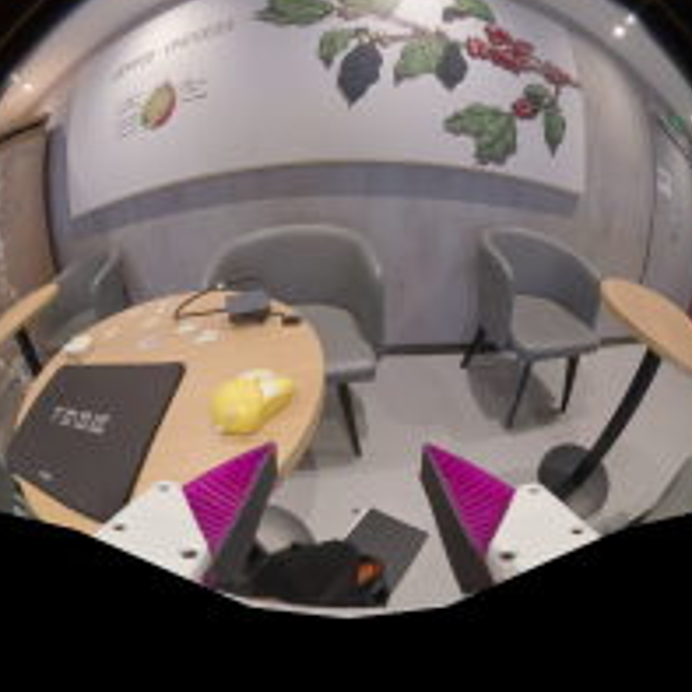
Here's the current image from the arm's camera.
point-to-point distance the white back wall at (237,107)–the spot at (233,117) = 0.055 m.
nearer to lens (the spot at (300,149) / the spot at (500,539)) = The spot at (500,539).
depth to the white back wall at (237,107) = 0.980 m.
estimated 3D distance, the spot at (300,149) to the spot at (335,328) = 0.803 m.
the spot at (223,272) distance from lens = 1.022 m.
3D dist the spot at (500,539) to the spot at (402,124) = 1.417 m.
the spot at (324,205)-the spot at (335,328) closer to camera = The spot at (335,328).
